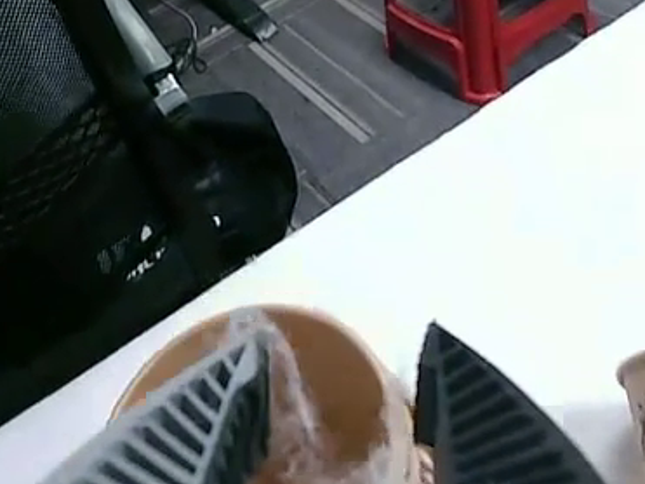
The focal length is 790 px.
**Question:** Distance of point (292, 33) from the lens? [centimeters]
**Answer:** 160.8

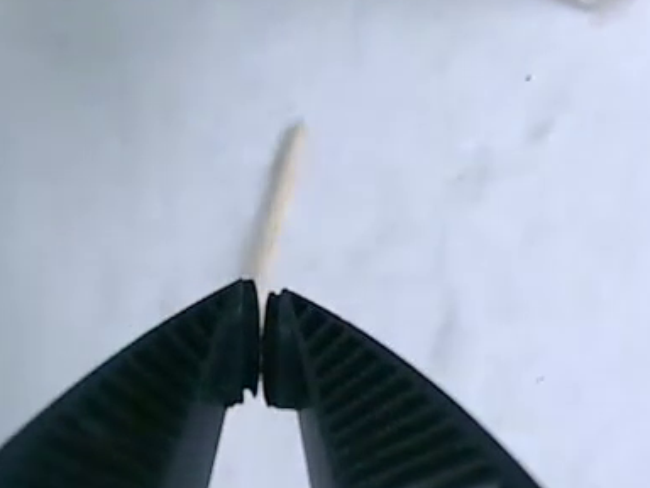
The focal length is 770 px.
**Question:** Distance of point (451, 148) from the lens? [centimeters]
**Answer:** 25.7

